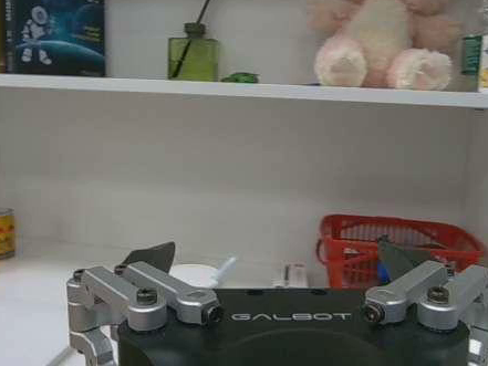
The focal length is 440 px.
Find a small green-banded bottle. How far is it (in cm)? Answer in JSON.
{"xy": [193, 55], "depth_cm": 81.0}
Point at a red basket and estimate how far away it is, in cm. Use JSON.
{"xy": [355, 269], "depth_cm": 66.1}
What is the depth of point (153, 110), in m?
0.872
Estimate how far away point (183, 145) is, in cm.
86.9
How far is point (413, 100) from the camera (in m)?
0.561
